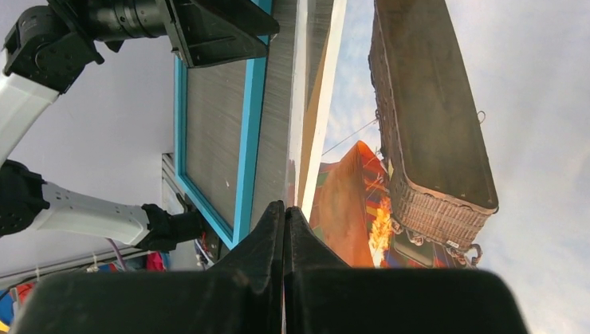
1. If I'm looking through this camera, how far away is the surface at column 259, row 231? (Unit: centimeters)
10.8 cm.
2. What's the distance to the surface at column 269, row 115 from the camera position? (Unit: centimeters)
50.4 cm.
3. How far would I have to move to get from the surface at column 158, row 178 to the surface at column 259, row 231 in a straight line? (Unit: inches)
38.9 in.
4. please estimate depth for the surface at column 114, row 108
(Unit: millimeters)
869 mm.
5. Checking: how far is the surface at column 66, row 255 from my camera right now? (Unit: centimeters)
93.0 cm.
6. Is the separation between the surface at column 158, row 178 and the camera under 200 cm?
Yes.
